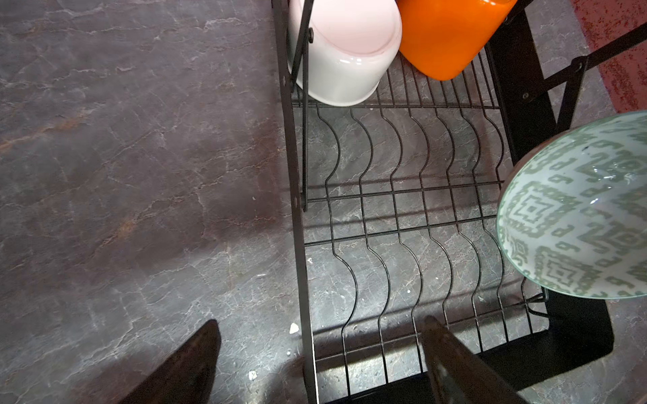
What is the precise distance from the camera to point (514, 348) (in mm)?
229

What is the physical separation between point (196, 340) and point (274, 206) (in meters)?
0.153

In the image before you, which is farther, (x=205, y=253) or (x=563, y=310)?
(x=563, y=310)

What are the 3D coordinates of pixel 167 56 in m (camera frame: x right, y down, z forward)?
(-0.154, -0.136, 0.228)

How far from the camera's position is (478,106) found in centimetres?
27.9

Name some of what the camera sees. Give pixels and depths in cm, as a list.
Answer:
- grey table (122, 157): 20.4 cm

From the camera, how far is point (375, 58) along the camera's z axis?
0.626 feet

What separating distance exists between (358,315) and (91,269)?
235mm

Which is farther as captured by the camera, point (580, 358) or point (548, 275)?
point (580, 358)

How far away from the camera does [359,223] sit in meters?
0.243

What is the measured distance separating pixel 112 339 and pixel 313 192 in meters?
0.202

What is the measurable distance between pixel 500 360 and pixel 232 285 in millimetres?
260

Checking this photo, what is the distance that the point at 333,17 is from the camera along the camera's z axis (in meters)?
0.186

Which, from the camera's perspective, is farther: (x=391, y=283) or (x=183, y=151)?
(x=391, y=283)

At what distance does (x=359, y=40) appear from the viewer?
188 millimetres

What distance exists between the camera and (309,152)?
0.245 meters

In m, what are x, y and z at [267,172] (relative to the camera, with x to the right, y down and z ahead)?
(-0.055, -0.027, 0.232)

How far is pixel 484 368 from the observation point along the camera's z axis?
0.067m
